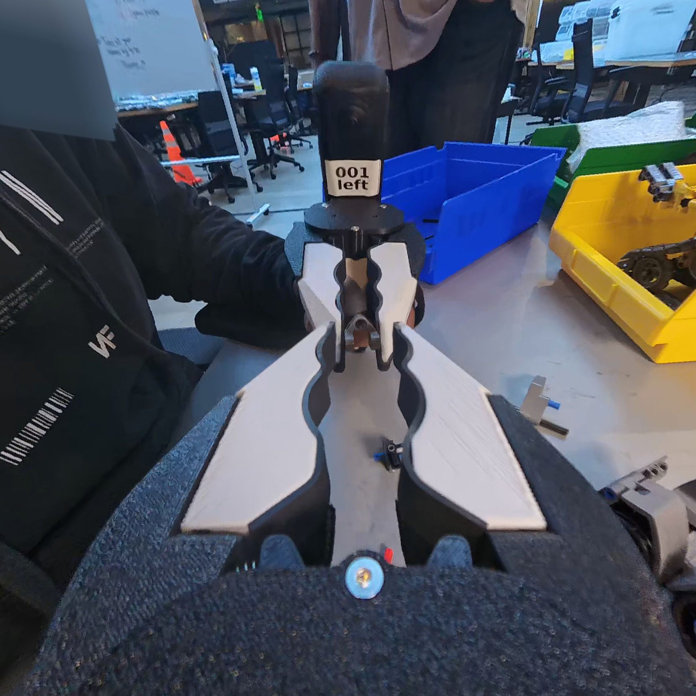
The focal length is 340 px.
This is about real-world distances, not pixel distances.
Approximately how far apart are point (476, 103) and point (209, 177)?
12.218 ft

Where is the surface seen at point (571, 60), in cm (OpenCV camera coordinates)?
(224.2, -285.5, 332.8)

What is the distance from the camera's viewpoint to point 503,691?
3.8 centimetres

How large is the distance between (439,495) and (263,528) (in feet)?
0.113

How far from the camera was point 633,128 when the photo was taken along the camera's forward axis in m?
0.524

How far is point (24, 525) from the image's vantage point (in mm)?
181

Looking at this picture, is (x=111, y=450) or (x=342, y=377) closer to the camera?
(x=111, y=450)

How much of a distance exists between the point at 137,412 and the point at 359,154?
9.66 inches

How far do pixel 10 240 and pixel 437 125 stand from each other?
946 mm

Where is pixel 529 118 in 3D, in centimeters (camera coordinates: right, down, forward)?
(215.8, -269.0, 394.3)

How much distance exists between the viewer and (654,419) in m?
0.231

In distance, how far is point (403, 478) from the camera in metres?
0.074

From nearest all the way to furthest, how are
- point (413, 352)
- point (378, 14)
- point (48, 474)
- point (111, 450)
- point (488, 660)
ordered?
point (488, 660) → point (413, 352) → point (48, 474) → point (111, 450) → point (378, 14)

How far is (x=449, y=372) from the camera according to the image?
0.101m

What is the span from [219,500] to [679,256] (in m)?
0.463

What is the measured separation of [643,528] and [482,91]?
0.944 m

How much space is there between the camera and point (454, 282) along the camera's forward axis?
0.420m

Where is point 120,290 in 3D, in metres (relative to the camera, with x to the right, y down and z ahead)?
(-0.176, -0.044, 0.279)

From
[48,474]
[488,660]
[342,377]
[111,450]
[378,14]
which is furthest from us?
[378,14]

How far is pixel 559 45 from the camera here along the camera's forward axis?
3624 millimetres

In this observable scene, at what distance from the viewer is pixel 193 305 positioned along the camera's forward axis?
2.433 ft

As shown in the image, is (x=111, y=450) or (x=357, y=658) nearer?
(x=357, y=658)
